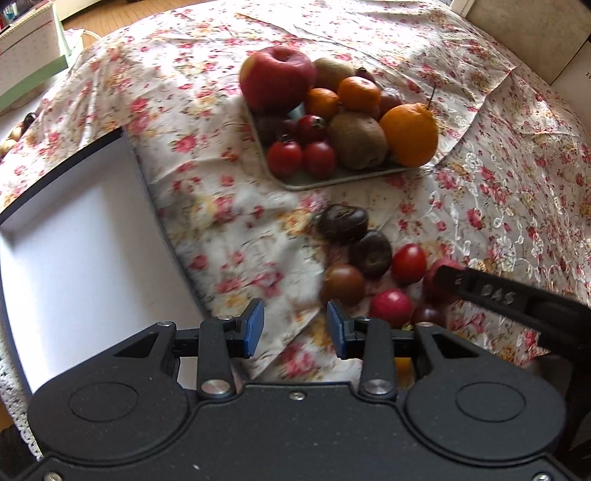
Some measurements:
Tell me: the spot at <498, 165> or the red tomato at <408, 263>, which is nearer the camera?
the red tomato at <408, 263>
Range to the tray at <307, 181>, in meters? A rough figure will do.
0.25 m
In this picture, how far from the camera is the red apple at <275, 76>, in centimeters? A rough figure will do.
21 cm
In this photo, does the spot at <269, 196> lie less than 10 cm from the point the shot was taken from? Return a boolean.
false
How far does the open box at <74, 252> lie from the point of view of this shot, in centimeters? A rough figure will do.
21 cm
